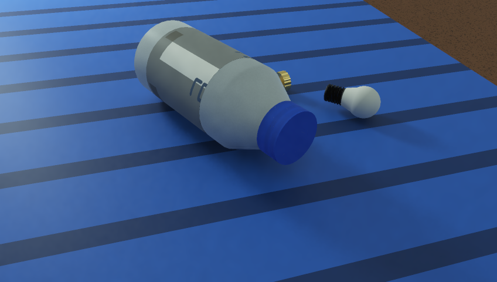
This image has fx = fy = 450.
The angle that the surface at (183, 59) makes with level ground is 40°.
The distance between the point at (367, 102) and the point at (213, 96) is 10 centimeters.
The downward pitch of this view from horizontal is 35°.
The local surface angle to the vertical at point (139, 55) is 23°.
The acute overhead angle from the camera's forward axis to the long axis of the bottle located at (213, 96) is 41°.
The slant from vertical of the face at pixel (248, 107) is 38°.
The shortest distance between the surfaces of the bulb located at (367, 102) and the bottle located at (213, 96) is 4 centimeters.
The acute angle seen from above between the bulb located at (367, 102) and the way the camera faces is 61°.
